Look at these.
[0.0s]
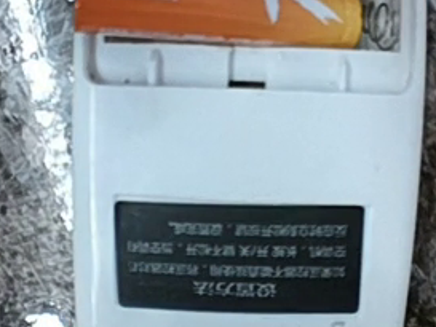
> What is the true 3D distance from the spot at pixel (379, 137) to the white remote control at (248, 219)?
0.9 inches
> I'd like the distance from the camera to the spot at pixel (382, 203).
3.1 inches
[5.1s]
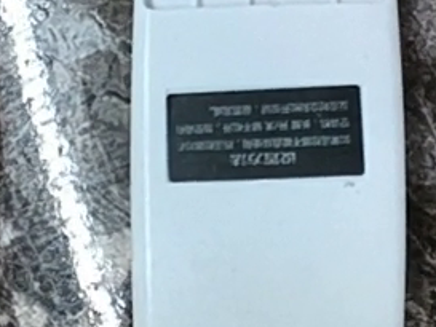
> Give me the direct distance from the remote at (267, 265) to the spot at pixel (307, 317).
0.5 inches
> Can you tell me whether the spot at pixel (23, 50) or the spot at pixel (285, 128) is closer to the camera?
The spot at pixel (285, 128)
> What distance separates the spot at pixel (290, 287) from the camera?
3.9 inches
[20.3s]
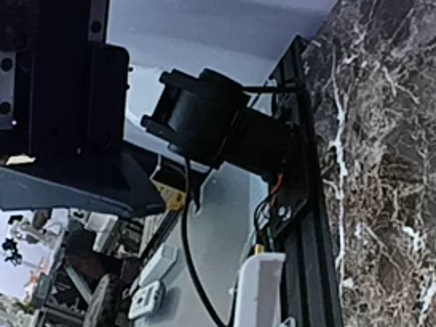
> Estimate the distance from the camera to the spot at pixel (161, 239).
38.8 inches
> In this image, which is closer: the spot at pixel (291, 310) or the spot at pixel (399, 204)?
The spot at pixel (399, 204)
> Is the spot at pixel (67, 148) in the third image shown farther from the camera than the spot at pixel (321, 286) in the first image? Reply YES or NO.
YES
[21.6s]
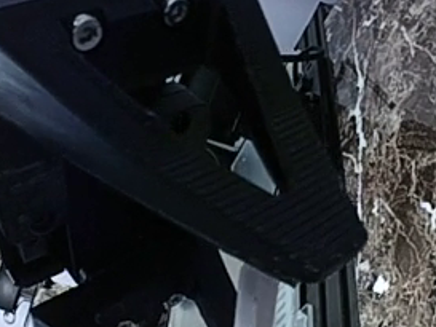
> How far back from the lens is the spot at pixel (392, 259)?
12.7 inches
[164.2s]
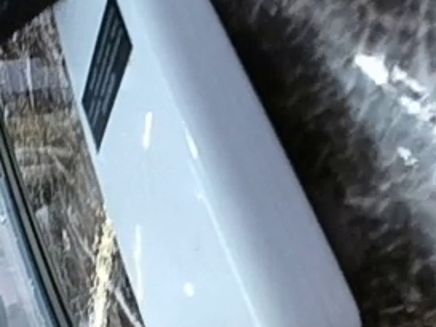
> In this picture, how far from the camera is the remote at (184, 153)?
3.3 inches
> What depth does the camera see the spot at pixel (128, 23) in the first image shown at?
2.9 inches
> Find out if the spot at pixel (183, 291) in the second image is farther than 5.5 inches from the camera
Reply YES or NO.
NO
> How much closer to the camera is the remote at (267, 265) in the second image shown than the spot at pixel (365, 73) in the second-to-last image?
14.0 inches
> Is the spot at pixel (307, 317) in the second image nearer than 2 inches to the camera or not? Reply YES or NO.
NO
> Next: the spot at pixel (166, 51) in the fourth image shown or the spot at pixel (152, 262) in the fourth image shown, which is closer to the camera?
The spot at pixel (166, 51) in the fourth image shown
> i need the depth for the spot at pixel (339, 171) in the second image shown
3.9 inches
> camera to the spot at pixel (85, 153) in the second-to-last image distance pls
3.7 inches
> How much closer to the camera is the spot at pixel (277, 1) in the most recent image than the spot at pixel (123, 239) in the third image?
50.0 inches
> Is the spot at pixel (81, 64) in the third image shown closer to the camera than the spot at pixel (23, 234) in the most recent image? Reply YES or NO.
YES
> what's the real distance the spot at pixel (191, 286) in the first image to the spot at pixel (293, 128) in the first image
1.1 inches
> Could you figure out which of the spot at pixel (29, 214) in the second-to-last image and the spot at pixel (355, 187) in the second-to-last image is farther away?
The spot at pixel (355, 187) in the second-to-last image
